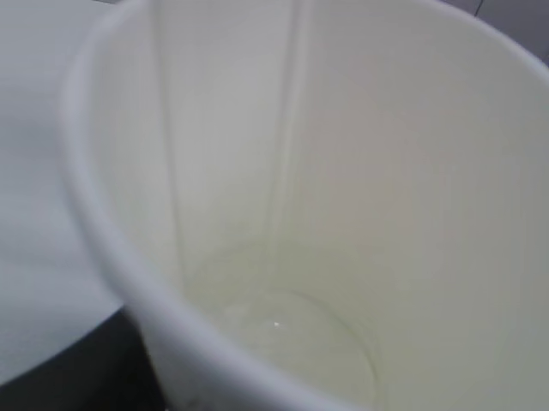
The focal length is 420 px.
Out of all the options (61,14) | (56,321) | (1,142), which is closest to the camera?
(56,321)

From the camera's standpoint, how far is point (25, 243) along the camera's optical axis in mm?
203

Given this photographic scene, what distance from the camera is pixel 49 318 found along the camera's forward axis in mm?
178

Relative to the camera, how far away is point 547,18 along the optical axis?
21.08 inches

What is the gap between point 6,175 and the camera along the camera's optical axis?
0.232 metres

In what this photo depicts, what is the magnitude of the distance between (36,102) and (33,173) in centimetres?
7.2

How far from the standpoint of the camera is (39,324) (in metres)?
0.176

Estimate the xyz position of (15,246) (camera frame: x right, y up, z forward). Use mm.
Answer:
(-123, -26, 201)

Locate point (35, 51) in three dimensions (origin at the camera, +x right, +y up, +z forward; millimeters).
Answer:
(-184, 108, 328)

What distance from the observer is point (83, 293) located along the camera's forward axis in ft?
0.618

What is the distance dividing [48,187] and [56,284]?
65mm

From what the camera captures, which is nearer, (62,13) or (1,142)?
(1,142)

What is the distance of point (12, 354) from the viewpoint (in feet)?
0.544

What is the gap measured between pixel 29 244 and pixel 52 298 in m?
0.034

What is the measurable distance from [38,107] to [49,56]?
0.069 metres

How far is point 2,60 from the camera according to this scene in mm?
312

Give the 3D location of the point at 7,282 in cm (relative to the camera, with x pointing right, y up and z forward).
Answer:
(-11.7, -4.0, 18.7)

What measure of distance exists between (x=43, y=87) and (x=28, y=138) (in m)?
0.057

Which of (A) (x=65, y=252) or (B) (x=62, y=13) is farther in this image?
(B) (x=62, y=13)

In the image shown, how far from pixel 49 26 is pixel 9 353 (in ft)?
0.965

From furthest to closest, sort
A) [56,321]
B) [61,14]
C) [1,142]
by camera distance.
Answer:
[61,14] → [1,142] → [56,321]

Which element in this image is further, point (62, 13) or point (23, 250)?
point (62, 13)

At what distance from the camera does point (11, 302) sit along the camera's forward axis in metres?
0.181
